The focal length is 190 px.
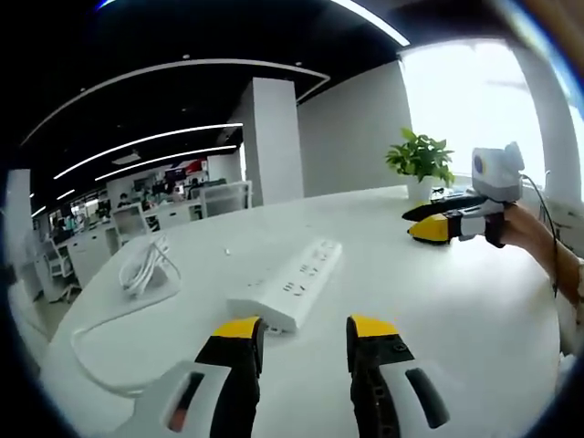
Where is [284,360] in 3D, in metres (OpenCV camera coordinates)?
(-0.013, 0.117, 0.138)

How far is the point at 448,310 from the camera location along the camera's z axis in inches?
6.18

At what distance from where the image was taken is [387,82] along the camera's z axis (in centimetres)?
179.5

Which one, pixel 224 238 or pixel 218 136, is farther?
pixel 218 136

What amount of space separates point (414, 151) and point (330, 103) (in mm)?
2599

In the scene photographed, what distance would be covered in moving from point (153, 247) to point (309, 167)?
344.9 cm

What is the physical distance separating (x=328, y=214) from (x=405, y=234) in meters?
0.287

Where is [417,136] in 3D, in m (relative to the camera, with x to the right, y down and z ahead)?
(0.583, -0.450, 0.740)

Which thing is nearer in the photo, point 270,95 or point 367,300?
point 367,300

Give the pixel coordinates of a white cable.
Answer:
(94,327)

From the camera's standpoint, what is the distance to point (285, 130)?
2653 millimetres

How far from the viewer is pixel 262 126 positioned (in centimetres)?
247.9

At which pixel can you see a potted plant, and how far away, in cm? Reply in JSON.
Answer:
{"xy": [422, 160], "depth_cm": 69.6}

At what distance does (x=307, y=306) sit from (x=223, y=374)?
0.150 m

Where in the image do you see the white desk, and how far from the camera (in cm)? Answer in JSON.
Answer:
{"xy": [456, 301], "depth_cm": 16.5}

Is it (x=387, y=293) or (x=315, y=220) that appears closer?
(x=387, y=293)

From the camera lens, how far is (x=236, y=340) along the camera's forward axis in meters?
0.076

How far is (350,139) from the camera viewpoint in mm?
2594

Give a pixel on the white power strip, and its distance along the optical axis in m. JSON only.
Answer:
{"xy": [290, 283], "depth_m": 0.209}

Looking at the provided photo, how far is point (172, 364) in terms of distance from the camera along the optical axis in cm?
11.7

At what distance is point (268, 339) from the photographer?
0.535 feet
